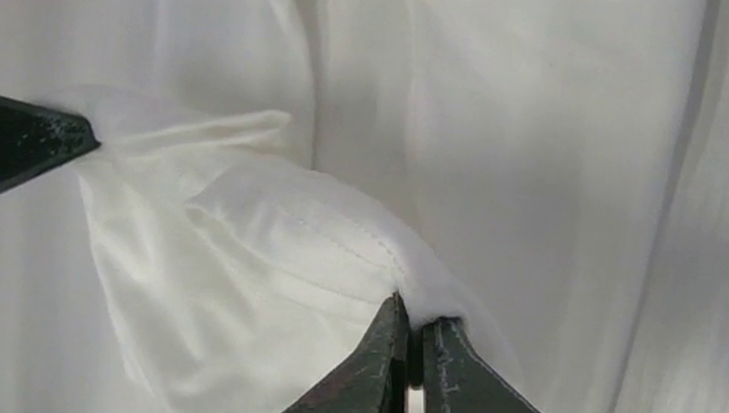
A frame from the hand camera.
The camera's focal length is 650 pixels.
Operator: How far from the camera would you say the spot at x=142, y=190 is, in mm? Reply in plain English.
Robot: The camera sees the spot at x=142, y=190 at a depth of 262 mm.
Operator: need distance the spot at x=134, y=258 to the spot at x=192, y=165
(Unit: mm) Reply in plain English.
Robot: The segment joining the spot at x=134, y=258 and the spot at x=192, y=165 has a length of 58 mm.
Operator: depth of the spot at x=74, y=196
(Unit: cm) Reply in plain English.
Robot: The depth of the spot at x=74, y=196 is 41 cm.
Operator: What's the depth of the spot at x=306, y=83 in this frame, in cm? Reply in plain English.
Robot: The spot at x=306, y=83 has a depth from the camera of 25 cm.
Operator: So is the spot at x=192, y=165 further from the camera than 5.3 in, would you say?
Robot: Yes
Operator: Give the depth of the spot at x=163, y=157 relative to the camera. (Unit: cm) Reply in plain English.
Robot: The spot at x=163, y=157 appears at a camera distance of 25 cm.
